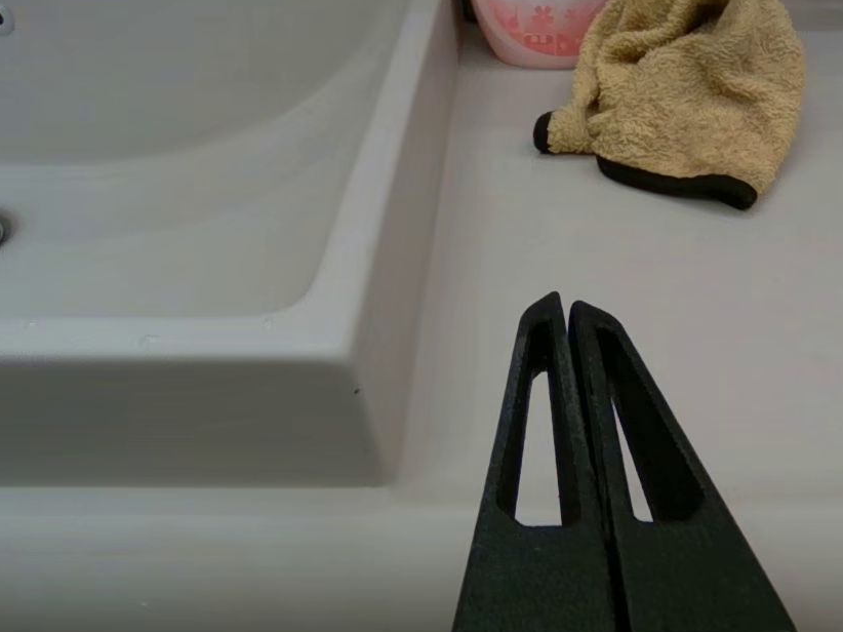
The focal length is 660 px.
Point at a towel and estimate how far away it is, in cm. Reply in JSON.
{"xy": [688, 82], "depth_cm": 32.6}
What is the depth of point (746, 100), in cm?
32.5
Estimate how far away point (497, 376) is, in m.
0.24
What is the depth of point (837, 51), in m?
0.43
